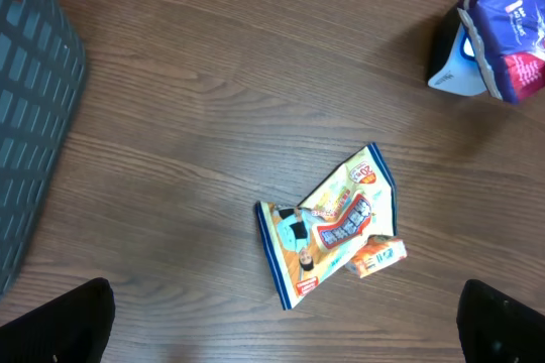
**If someone behind the camera can't find the purple pack, should I say check to the right or left of the yellow packet located at column 316, row 232?**
Right.

**A horizontal scan of the image sees the purple pack before the yellow packet located at column 316, row 232. At which edge, left or right, does the scan finish?**
Left.

